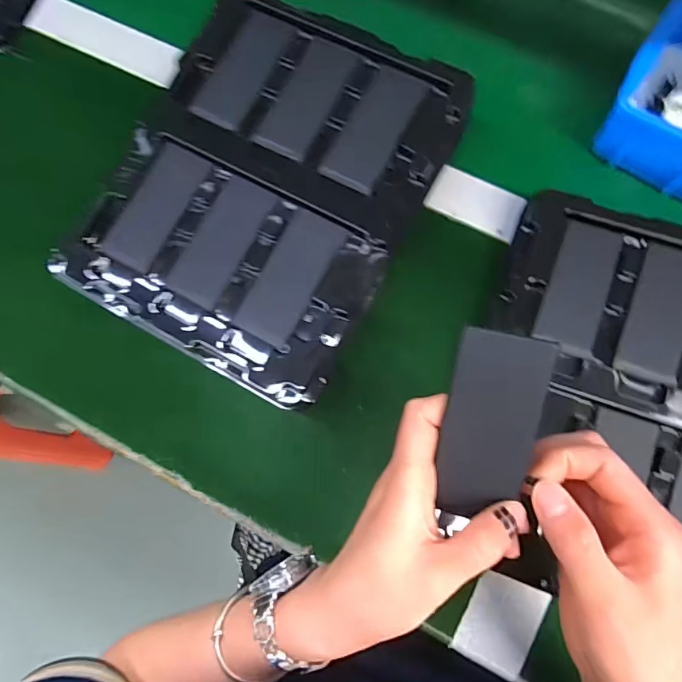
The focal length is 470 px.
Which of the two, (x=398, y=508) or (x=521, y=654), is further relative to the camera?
(x=521, y=654)

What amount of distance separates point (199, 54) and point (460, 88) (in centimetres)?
20.7

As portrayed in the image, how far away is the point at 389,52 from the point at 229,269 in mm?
206

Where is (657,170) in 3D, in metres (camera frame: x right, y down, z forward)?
(0.245, -0.132, 0.371)

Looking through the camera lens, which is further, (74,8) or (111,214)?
(74,8)

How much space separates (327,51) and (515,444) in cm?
32.2

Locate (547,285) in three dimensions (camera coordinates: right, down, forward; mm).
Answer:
(153, -41, 350)

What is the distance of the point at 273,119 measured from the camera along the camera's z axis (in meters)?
0.364

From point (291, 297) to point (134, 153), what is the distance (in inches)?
6.60

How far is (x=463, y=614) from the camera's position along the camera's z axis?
0.339 m

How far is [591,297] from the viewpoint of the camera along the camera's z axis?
0.347m

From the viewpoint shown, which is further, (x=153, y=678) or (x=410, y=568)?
(x=153, y=678)

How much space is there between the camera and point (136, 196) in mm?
358

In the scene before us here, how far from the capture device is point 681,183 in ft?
1.202

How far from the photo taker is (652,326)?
34.0cm

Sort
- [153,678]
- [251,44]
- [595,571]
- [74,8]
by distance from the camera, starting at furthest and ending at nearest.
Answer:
1. [74,8]
2. [251,44]
3. [153,678]
4. [595,571]

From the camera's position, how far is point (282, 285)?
0.340m

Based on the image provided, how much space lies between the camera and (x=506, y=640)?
1.092ft

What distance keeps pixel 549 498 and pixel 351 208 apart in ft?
0.754

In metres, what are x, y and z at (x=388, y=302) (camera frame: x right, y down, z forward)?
(0.040, -0.032, 0.397)

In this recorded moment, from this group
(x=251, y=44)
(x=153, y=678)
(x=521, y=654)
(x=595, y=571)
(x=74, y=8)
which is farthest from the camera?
(x=74, y=8)

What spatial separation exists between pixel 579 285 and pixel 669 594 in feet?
0.691

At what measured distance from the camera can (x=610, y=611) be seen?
20.5 centimetres
